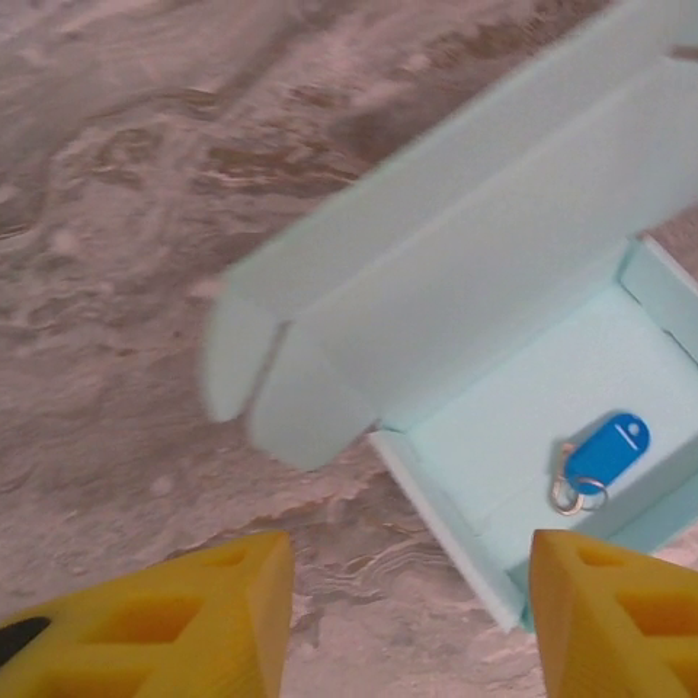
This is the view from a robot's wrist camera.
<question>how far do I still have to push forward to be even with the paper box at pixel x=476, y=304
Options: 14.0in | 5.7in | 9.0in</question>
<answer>5.7in</answer>
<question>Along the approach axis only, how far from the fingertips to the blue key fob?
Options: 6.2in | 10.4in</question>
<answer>6.2in</answer>
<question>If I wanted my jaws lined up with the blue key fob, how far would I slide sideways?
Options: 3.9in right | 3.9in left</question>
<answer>3.9in right</answer>
